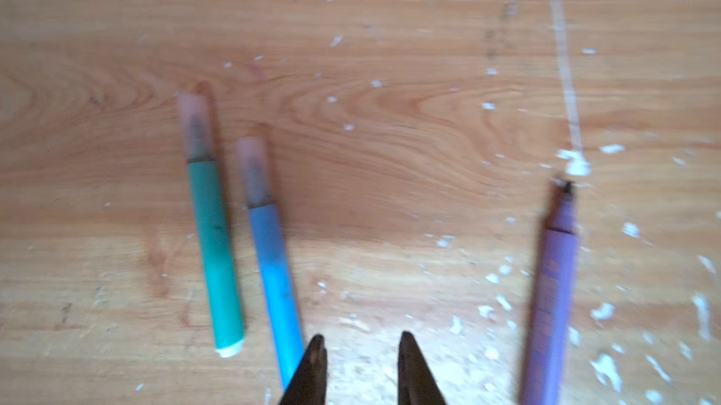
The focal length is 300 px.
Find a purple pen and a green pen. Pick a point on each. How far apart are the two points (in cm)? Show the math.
Purple pen: at (555, 281), depth ≈ 15.3 cm
Green pen: at (207, 192), depth ≈ 15.9 cm
Gap across the image ≈ 18.8 cm
Depth gap = 15.9 - 15.3 = 0.6 cm
Straight-line distance = sqrt(gap across the image^2 + depth gap^2) = sqrt(18.8^2 + 0.6^2) = 18.8 cm
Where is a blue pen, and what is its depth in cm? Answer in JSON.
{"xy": [250, 146], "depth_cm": 16.5}
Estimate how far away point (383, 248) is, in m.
0.167
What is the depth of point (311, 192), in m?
0.170
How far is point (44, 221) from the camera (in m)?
0.174
